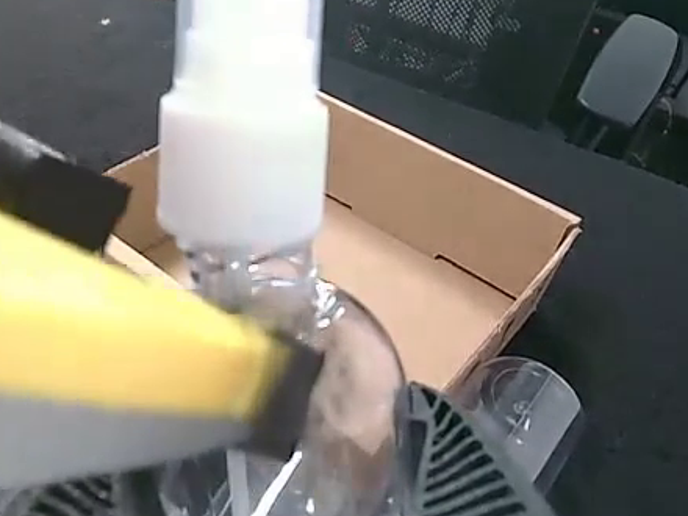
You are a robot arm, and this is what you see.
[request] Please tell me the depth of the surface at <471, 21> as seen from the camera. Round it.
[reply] 65cm
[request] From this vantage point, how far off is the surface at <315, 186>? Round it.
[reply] 9cm
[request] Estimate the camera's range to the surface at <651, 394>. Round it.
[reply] 30cm
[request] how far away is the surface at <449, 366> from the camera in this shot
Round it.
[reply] 29cm
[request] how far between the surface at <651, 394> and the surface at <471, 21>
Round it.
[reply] 44cm
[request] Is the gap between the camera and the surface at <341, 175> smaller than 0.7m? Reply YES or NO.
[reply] YES
